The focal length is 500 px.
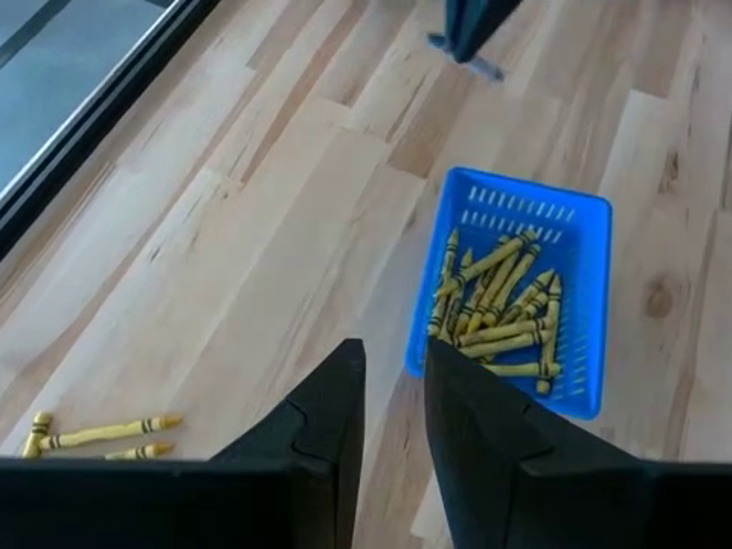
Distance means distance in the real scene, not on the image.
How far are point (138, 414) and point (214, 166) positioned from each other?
208mm

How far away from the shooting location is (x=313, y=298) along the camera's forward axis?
0.370 meters

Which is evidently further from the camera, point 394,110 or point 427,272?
point 394,110

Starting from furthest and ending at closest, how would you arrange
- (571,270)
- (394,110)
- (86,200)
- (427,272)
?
(394,110), (86,200), (571,270), (427,272)

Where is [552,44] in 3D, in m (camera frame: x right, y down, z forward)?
(0.182, -0.224, 0.485)

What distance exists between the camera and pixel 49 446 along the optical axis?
1.038ft

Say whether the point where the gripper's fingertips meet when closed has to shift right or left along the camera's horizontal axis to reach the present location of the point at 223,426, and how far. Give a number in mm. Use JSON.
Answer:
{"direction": "left", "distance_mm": 104}

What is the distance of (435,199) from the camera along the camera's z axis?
0.408m

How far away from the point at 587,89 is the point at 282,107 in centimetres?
28.2

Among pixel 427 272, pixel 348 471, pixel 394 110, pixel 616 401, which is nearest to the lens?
pixel 348 471

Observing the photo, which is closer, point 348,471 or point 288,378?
point 348,471

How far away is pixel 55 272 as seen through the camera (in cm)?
37.4

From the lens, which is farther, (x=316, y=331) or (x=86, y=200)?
(x=86, y=200)

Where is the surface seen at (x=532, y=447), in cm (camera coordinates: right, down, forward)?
(2.1, 2.2, 6.2)

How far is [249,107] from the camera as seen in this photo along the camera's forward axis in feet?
1.465

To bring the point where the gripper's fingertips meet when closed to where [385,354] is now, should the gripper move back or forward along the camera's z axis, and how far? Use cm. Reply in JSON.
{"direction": "forward", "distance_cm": 24.3}

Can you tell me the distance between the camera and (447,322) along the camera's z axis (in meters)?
0.352

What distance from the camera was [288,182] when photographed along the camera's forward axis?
41.3 centimetres

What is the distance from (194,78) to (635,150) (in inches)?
15.88

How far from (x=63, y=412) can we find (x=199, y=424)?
3.75 inches

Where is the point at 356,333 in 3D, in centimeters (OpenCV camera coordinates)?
(-0.7, 4.3, 35.9)

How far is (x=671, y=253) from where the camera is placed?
390 mm

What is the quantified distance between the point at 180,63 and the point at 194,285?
9.35 inches

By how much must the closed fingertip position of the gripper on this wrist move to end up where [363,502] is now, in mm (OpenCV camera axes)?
(-9, 125, 202)

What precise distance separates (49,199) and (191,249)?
13.3 centimetres

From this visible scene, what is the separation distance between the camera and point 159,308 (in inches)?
14.34

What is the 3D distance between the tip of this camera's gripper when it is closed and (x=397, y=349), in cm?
24.8
